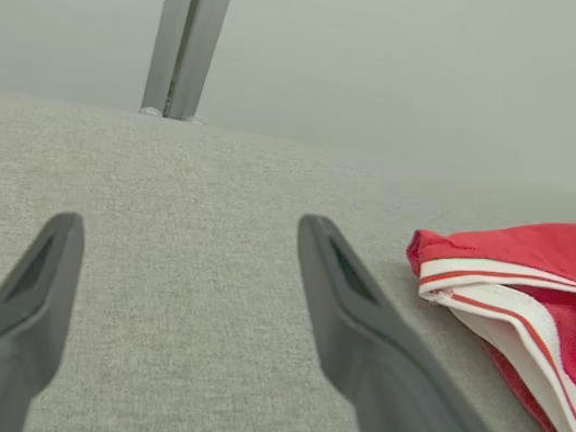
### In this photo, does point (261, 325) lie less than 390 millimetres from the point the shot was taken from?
Yes

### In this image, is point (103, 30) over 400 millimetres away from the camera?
Yes

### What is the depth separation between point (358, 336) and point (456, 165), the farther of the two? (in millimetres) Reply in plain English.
From the viewpoint, point (456, 165) is farther than point (358, 336) by approximately 856 millimetres.

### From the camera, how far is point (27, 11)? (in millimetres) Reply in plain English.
The camera sees point (27, 11) at a depth of 569 millimetres.

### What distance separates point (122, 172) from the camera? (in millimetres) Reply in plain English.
The camera depth at point (122, 172) is 309 millimetres.

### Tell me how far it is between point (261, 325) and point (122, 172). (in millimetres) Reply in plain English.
The vector from point (261, 325) to point (122, 172) has a length of 130 millimetres.

